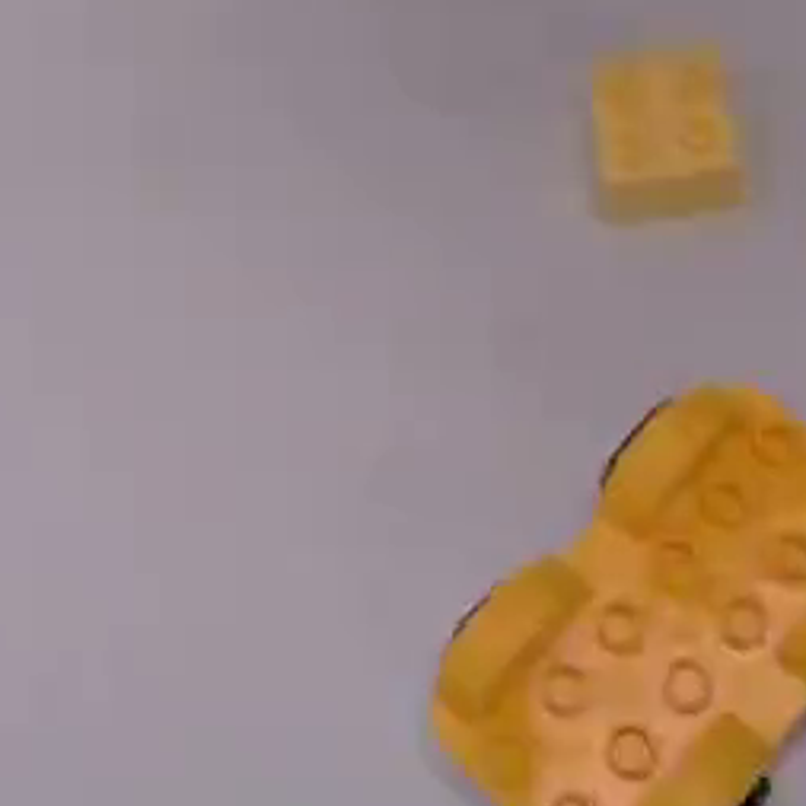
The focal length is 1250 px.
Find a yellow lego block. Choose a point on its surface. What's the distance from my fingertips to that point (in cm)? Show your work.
Where the fingertips would meet: at (371, 680), depth: about 9.5 cm
Yellow lego block: at (626, 692), depth: about 22.3 cm
Forward = object depth - fingertip depth = 22.3 - 9.5 = 12.8 cm
Right of the fingertips: about 4.6 cm
Down from the fingertips: about 4.9 cm
Distance = sqrt(forward^2 + right^2 + down^2) = sqrt(12.8^2 + 4.6^2 + 4.9^2) = 14.5 cm
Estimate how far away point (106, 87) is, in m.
0.374
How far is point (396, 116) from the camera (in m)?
0.340
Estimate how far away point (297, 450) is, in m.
0.296
